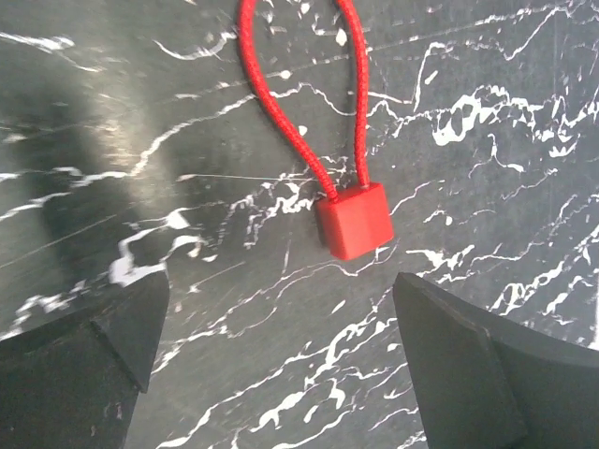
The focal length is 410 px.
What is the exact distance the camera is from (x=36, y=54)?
13.8cm

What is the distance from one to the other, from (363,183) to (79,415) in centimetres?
16.1

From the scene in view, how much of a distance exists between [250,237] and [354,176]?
2.61 inches

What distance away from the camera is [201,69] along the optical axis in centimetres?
16.7

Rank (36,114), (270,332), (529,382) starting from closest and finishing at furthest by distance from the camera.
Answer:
(529,382)
(36,114)
(270,332)

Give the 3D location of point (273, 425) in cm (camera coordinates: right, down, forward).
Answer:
(-1.5, 11.5, 23.1)

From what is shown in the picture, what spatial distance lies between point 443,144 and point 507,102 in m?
0.063

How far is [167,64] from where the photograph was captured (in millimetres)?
160

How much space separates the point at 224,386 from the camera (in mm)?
207

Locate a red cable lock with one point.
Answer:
(353, 222)

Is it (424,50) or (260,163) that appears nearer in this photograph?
(260,163)

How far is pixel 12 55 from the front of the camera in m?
0.134

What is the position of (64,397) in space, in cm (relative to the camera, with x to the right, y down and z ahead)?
(-4.6, 3.4, 7.7)

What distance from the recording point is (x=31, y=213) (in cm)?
14.7

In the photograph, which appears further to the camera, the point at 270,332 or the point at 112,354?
the point at 270,332

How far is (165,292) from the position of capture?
0.146 m

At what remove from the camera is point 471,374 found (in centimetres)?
9.0

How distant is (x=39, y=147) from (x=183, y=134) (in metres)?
0.054
